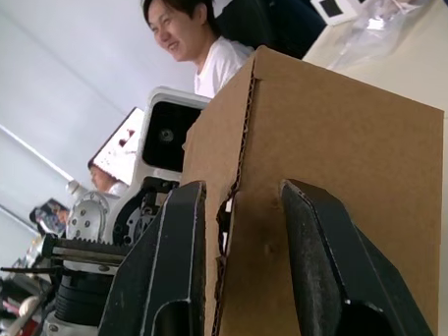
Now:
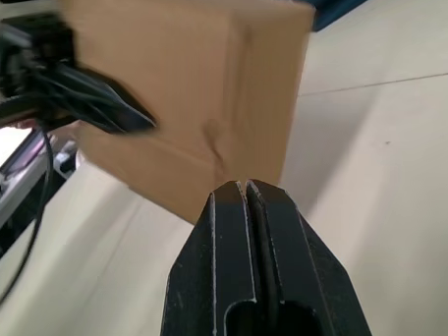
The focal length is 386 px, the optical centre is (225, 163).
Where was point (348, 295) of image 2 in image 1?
on the gripper
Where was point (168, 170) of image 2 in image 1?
hidden
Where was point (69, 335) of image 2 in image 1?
out of view
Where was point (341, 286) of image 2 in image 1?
on the gripper
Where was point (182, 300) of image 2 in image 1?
on the gripper
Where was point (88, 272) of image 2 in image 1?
hidden
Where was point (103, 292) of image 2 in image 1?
hidden
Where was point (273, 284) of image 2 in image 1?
on the gripper
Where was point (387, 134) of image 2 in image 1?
out of view
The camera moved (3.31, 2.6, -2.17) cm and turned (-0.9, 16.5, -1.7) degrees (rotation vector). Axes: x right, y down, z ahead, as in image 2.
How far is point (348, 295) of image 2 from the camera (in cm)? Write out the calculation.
Match in image 1: it moves with the camera, so can't triangulate
Depth by eye: about 6.2 cm
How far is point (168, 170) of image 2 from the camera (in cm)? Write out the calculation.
Match in image 1: hidden, so can't triangulate
Depth by eye: about 17.5 cm
